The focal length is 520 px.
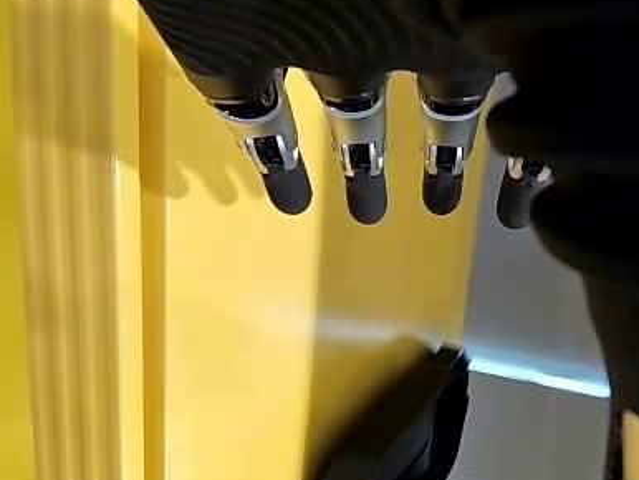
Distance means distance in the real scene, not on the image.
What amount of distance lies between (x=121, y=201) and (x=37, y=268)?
0.143ft

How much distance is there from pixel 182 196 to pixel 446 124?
0.092 metres

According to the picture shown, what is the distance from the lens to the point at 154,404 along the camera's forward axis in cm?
19.2

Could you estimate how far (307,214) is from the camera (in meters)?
0.266

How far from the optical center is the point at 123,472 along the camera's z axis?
18.5 cm

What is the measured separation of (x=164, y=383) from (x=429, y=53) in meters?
0.150

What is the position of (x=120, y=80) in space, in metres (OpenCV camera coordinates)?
(-0.056, -0.044, 0.168)

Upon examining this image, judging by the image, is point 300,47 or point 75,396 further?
point 75,396

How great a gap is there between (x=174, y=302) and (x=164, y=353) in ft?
0.061

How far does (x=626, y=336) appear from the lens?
55 millimetres

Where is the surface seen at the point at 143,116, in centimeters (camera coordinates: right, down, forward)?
(-5.2, -3.6, 17.6)

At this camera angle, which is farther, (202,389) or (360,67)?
(202,389)

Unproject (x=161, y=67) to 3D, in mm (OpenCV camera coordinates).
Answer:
(-47, -51, 178)

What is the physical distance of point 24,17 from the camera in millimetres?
181

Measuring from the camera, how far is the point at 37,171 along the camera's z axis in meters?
0.183

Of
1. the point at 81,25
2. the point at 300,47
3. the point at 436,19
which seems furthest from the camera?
the point at 81,25

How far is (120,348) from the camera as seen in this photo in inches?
7.02

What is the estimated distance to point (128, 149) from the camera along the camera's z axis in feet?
0.564

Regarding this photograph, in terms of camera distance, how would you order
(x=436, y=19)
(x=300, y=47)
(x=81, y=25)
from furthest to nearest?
(x=81, y=25) → (x=300, y=47) → (x=436, y=19)

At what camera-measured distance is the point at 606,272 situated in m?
0.054

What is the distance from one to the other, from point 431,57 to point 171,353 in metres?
0.141

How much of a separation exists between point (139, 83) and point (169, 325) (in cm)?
7.7

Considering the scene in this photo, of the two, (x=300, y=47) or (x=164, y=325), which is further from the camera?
(x=164, y=325)
